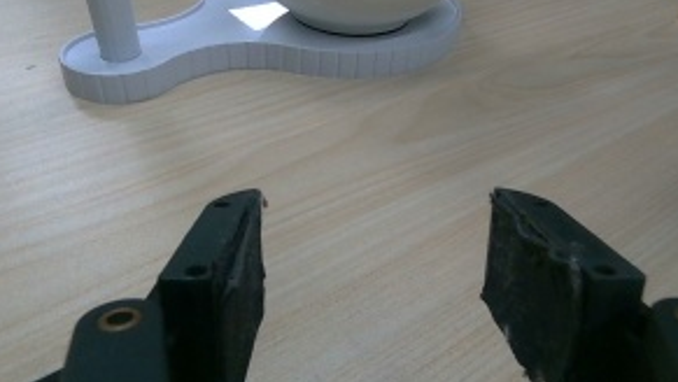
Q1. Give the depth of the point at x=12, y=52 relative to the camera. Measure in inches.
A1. 11.0 inches

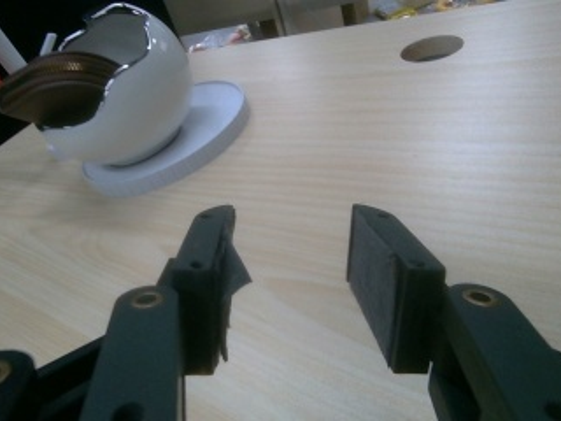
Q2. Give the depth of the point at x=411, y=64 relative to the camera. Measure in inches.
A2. 12.6 inches

